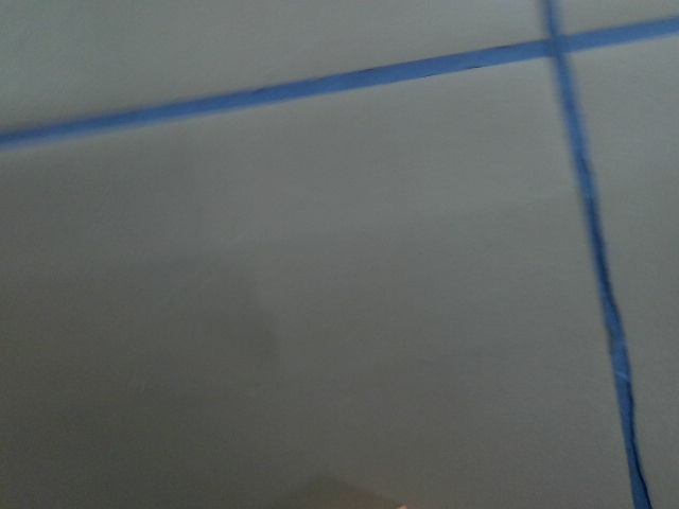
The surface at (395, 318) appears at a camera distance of 26.6 cm.
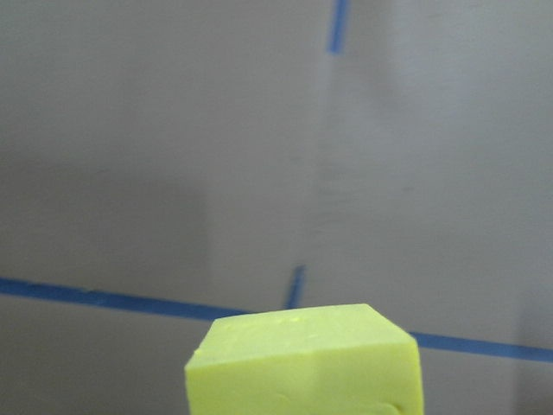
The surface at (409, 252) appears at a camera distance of 28.4 cm.
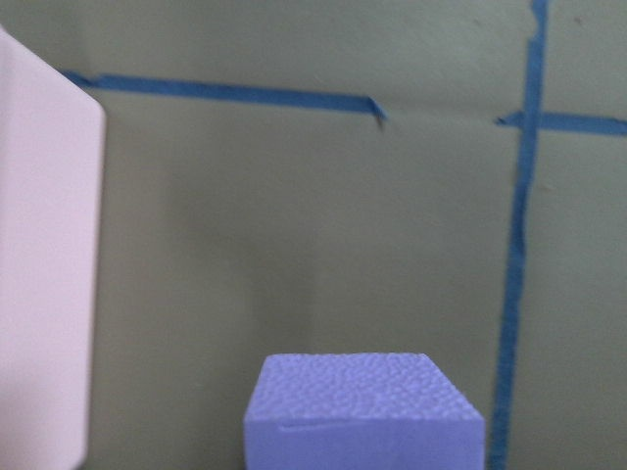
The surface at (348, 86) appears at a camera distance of 26.9 cm.
